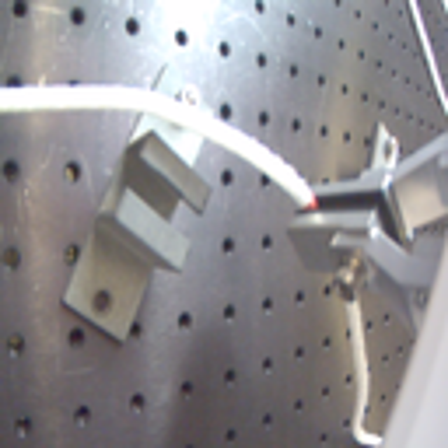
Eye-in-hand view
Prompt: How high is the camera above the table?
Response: The camera is at 0.142 meters.

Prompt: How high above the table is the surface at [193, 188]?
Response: Its height is 0.028 meters.

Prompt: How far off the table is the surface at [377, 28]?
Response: Its height is 0.000 meters.

